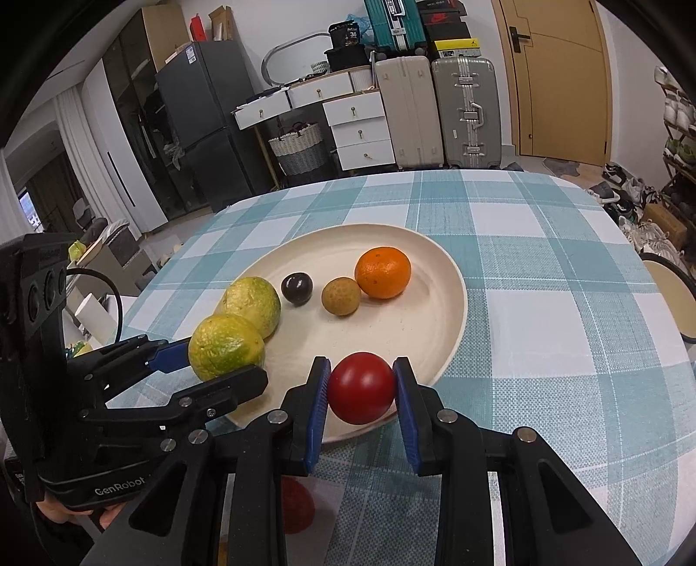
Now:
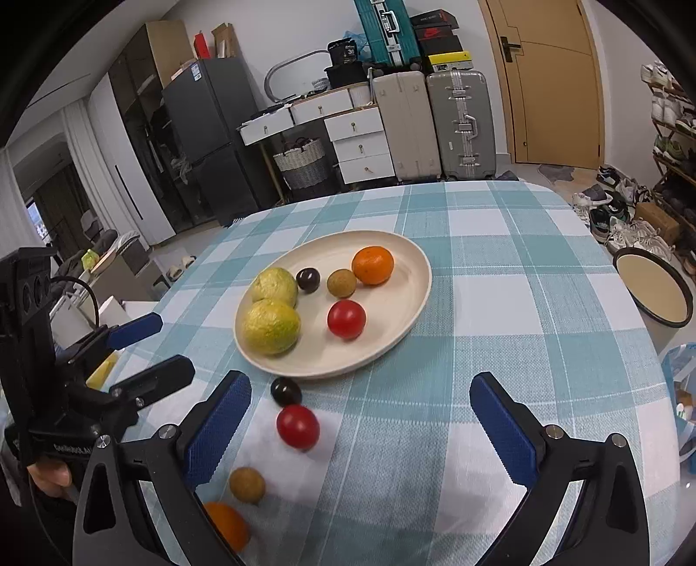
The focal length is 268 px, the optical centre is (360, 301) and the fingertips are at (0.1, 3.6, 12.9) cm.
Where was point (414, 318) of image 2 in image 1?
[449, 359]
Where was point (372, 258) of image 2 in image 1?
[383, 265]
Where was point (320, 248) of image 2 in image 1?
[314, 245]
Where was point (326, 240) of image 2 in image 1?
[322, 235]
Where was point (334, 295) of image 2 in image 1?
[331, 313]
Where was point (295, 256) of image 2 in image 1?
[283, 255]
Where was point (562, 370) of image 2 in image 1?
[616, 423]
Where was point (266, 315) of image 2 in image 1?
[224, 341]
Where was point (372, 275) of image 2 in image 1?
[383, 287]
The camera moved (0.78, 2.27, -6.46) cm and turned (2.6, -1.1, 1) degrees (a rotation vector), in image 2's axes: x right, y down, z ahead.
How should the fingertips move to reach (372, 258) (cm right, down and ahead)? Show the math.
In image 1: (383, 265)
Lens distortion: small
Without the rotation = (383, 265) rotated by (-2.6, 1.1, -1) degrees = (388, 277)
Disparity in y = 277 - 258 = 19 px
Pixels from centre = 277 - 301 = -24 px
Depth = (focal length * move down - pixels from centre * move ahead) / disparity = (268 * 2.27 - (-24) * (-6.46)) / 19 = (608.36 - 155.04) / 19 = 453.32 / 19 = 23.9 cm
Right of the camera = (x - centre x) * depth / focal length = (372 - 360) * 23.9 / 268 = 1.1 cm
Down from the camera = (y - centre y) * depth / focal length = (258 - 301) * 23.9 / 268 = -3.8 cm
Offset = (right, down, depth) - fingertips = (1.1, -3.8, 23.9) - (0.1, 3.6, 12.9) = (1.0, -7.4, 11.0) cm
Between the fingers? no
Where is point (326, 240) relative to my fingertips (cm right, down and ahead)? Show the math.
In image 1: (322, 235)
Lens distortion: small
Without the rotation = (322, 235) rotated by (-2.6, 1.1, -1) degrees = (327, 249)
Disparity in y = 249 - 240 = 9 px, too small to triangulate
Depth: about 31.7 cm
Right of the camera: about -4.2 cm
Down from the camera: about -7.3 cm
Offset = (right, down, depth) - fingertips = (-4.2, -7.3, 31.7) - (0.1, 3.6, 12.9) = (-4.3, -10.9, 18.8) cm
Between the fingers? no
